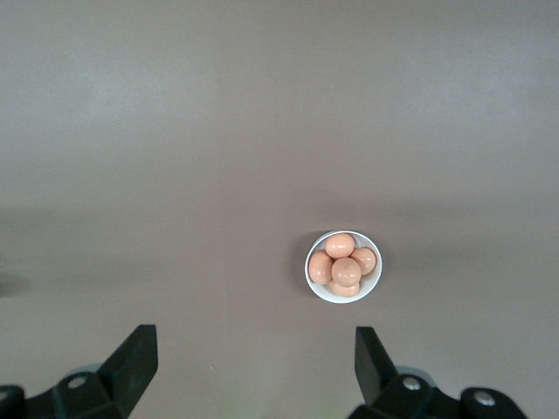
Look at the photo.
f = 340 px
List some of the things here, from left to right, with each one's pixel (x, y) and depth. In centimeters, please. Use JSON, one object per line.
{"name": "brown egg", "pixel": [320, 264], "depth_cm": 51.4}
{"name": "brown egg", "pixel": [341, 244], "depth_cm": 50.7}
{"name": "brown egg", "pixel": [346, 271], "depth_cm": 49.4}
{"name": "brown egg", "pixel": [352, 291], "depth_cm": 51.9}
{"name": "brown egg", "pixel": [365, 257], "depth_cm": 51.6}
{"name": "white bowl", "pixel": [369, 282], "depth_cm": 52.9}

